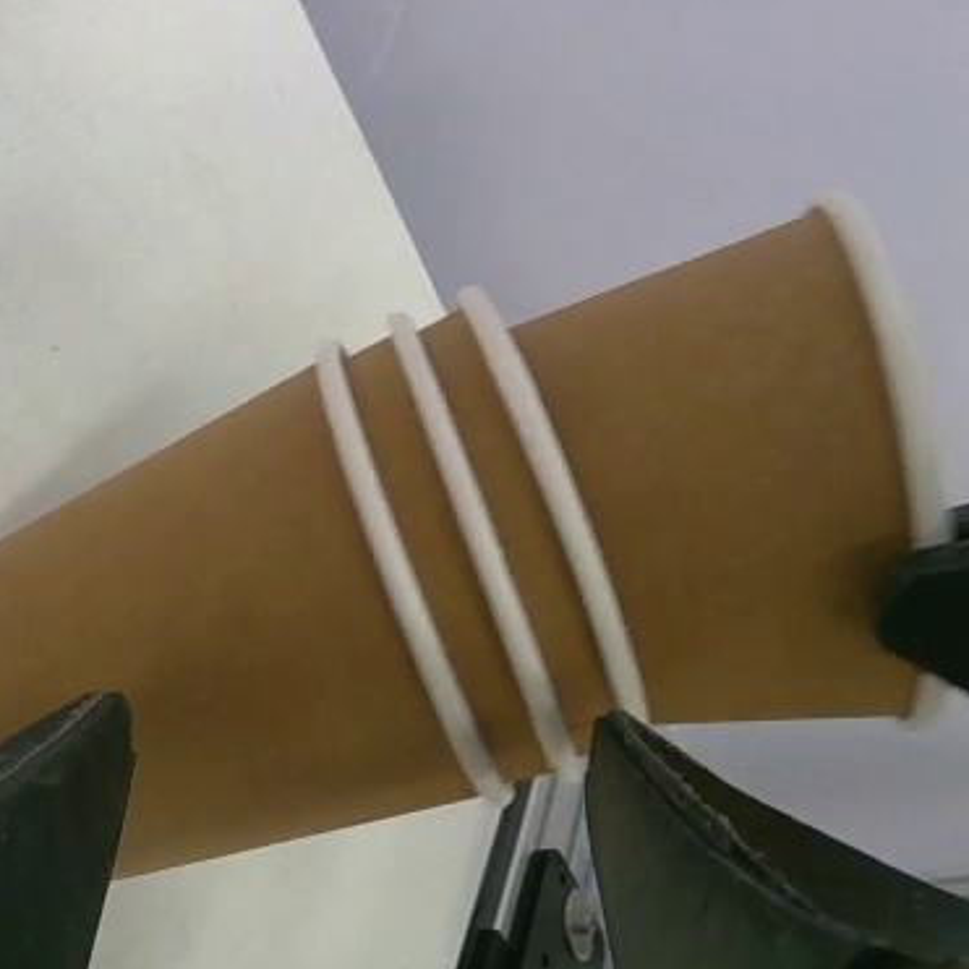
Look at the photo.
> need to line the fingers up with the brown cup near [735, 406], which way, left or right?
Right
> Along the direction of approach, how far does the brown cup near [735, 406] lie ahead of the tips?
1.9cm
